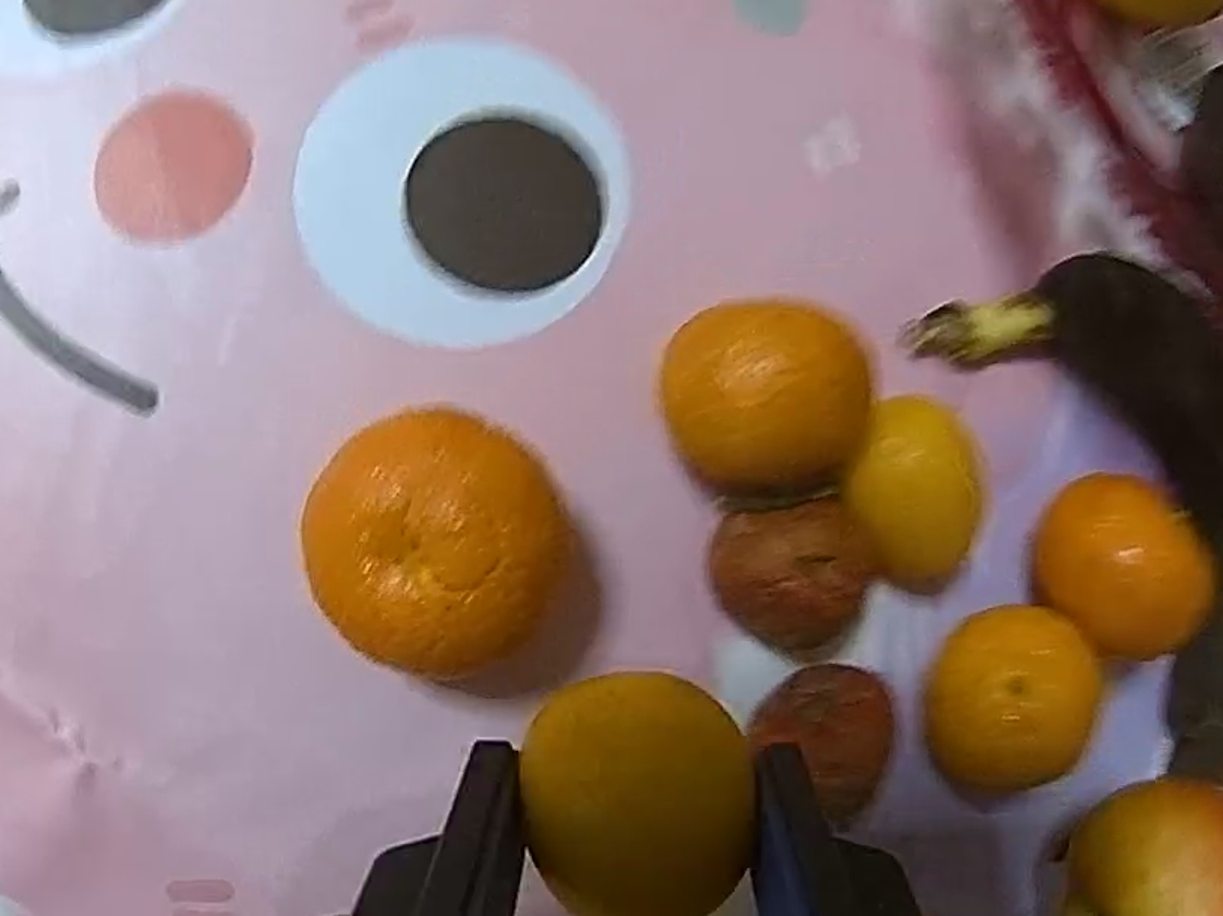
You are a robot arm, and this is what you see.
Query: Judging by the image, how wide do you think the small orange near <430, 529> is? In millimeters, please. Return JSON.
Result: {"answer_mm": 43}
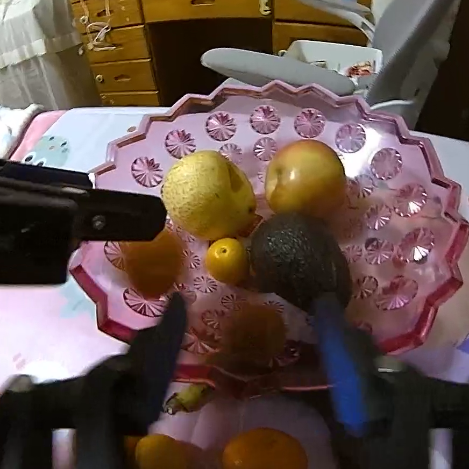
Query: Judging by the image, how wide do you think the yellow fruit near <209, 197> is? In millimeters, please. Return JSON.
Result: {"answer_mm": 70}
